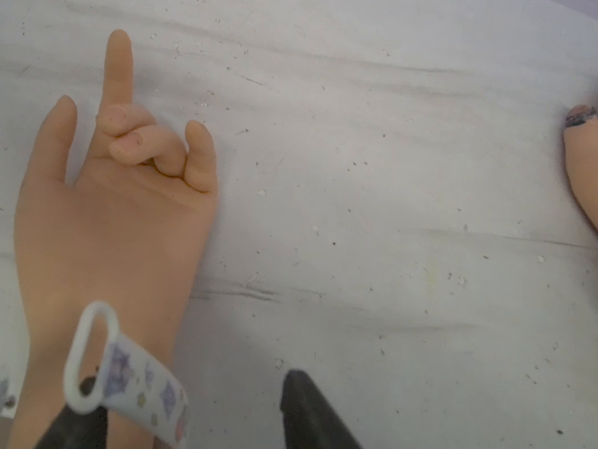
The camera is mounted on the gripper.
The direct distance between the point at (85, 68) and the white patterned watch at (144, 389) works out to 213 mm.
The camera sees the white patterned watch at (144, 389) at a depth of 91 mm.
In the comparison between the point at (536, 147) and the point at (98, 161), the closer to the camera is the point at (98, 161).
Seen from the camera, the point at (85, 68) lies at a depth of 221 mm.
The point at (422, 33) sits 339 mm from the camera.
In this image, the depth of the point at (343, 236) is roughly 230 mm.
Relative to the camera, the point at (589, 108) sits at a depth of 318 mm.
In this image, the depth of the point at (20, 433) is roughly 101 mm.
